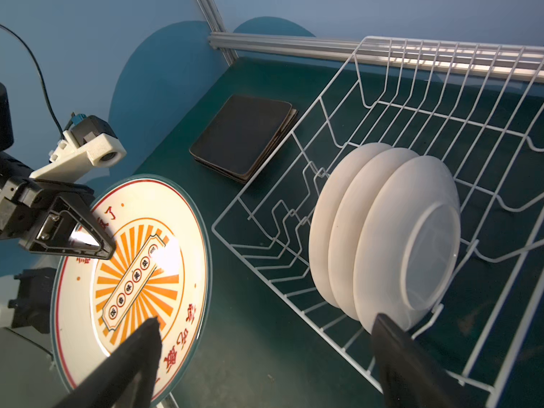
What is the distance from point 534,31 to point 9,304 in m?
0.927

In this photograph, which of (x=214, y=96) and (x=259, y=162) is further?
(x=214, y=96)

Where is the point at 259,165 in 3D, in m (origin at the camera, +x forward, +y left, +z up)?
(0.508, 0.028, 0.078)

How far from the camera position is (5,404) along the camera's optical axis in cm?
48.7

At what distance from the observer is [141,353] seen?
87 mm

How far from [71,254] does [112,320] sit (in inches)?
3.00

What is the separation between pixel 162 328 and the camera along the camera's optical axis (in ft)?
0.708

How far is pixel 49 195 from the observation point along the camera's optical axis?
22.8 cm

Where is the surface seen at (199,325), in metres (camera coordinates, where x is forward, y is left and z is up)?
(0.190, 0.057, -0.087)

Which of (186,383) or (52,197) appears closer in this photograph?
(52,197)

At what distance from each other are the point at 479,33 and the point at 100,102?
0.851 meters

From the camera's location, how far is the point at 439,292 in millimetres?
292

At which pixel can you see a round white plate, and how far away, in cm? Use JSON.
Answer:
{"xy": [130, 276], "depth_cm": 24.0}

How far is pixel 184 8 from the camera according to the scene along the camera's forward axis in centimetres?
68.8

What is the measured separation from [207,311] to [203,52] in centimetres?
83.4

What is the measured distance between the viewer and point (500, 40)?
393mm

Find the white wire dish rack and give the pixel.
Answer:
(474, 49)

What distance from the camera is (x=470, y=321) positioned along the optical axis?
32.0 cm
